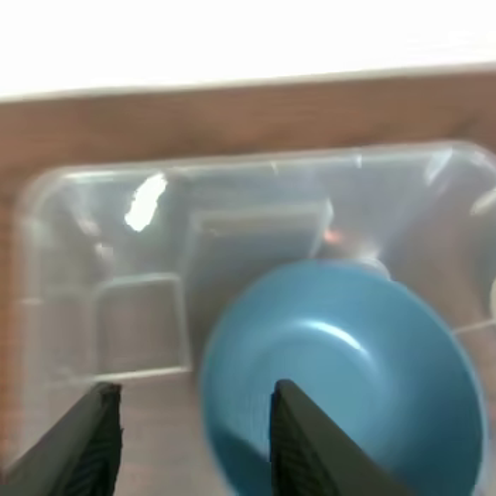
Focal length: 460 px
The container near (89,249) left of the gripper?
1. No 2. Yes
2.
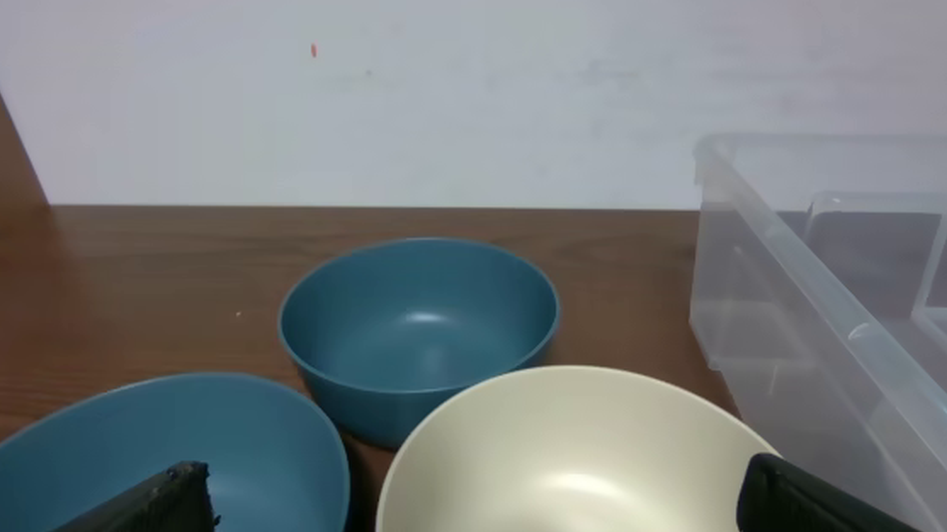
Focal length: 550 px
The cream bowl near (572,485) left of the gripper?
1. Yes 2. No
2.
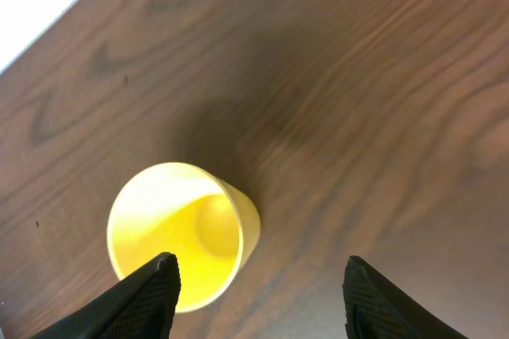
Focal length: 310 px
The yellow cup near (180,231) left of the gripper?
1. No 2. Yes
2.
